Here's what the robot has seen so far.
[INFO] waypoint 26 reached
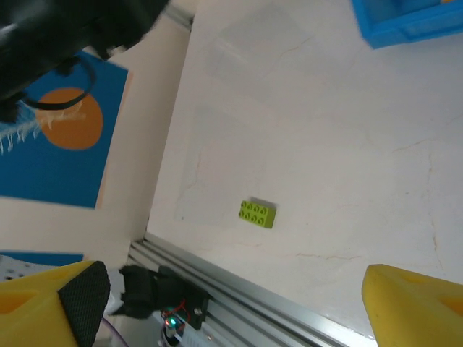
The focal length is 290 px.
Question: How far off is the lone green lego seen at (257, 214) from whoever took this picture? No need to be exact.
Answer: 456 mm.

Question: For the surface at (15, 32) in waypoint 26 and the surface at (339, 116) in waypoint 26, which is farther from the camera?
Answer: The surface at (339, 116) in waypoint 26.

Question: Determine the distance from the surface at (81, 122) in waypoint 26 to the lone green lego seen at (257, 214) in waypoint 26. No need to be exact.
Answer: 572 mm.

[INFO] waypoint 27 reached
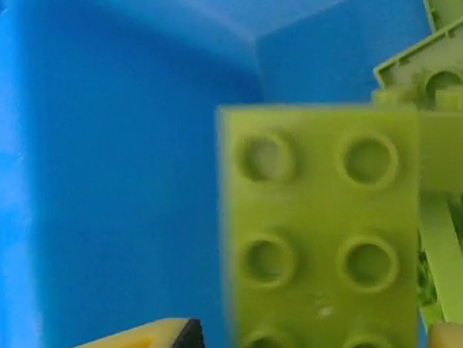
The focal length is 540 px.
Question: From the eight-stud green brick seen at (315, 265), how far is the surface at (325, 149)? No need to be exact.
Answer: 20 mm.

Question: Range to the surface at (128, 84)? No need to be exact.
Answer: 144 mm.

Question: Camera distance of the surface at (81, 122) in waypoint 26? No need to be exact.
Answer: 756 mm.

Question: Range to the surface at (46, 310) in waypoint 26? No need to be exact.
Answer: 65 mm.

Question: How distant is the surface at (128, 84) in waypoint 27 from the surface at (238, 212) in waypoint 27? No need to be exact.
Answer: 67 mm.

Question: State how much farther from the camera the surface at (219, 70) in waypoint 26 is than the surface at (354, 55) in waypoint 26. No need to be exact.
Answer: 278 mm.

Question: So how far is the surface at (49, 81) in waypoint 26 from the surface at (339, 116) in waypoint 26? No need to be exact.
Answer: 696 mm.

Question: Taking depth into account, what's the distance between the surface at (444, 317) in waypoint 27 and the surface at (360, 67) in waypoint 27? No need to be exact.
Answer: 92 mm.

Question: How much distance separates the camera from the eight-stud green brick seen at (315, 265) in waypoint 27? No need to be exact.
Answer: 88 mm.

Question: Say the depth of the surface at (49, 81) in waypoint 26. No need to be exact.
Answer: 706 mm.

